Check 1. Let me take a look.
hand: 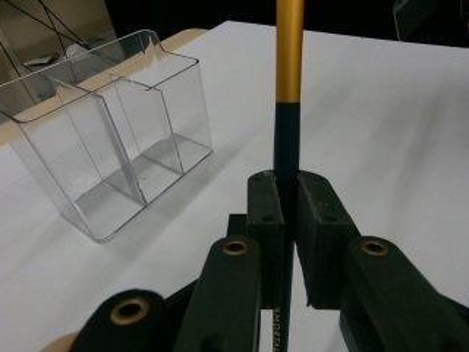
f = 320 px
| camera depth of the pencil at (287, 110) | 3.2 inches. |
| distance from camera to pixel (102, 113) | 7.7 inches. |
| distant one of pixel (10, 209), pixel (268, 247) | Pixel (10, 209). |
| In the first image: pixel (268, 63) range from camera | 17.4 inches. |
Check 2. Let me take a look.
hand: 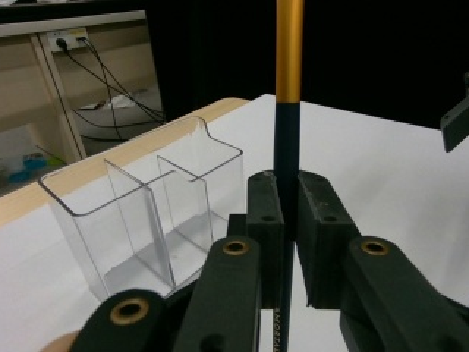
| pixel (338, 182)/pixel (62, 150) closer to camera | Pixel (338, 182). |
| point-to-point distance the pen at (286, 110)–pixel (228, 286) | 1.9 inches. |
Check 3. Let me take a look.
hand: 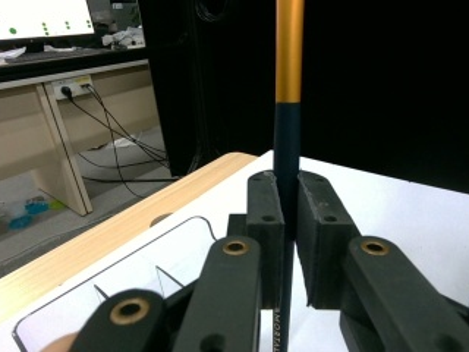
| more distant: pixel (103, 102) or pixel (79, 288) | Pixel (103, 102). |
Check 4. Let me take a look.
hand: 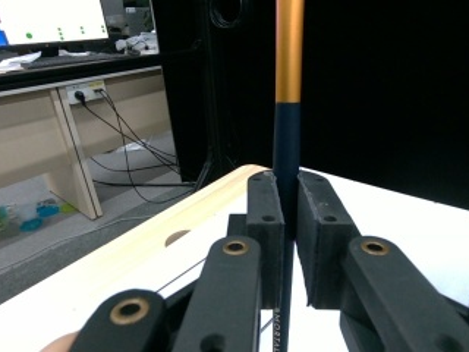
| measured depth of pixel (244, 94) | 50.5 inches. |
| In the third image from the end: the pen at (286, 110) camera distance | 3.3 inches. |
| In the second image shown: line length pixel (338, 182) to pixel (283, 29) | 11.8 inches. |
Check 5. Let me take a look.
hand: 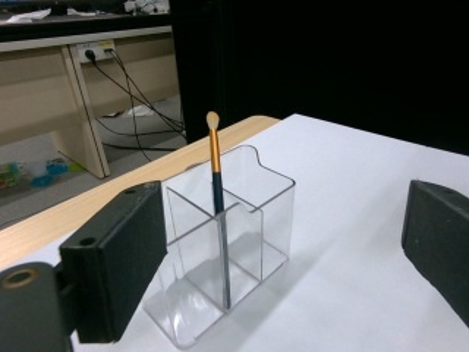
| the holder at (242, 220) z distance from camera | 8.9 inches. |
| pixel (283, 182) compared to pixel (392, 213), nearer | Pixel (283, 182). |
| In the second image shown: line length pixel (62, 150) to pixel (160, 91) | 26.8 inches. |
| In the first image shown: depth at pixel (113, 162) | 8.5 inches. |
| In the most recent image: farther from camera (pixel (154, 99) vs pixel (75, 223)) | Pixel (154, 99). |
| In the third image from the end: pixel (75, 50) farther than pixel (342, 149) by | 20.1 inches. |
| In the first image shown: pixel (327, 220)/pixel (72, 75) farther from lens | Pixel (72, 75). |
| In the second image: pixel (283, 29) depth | 3.2 inches. |
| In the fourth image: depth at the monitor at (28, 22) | 59.5 inches. |
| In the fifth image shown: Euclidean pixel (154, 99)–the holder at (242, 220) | 66.3 inches. |
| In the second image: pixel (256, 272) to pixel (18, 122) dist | 65.6 inches. |
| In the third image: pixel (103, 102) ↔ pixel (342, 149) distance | 45.6 inches. |
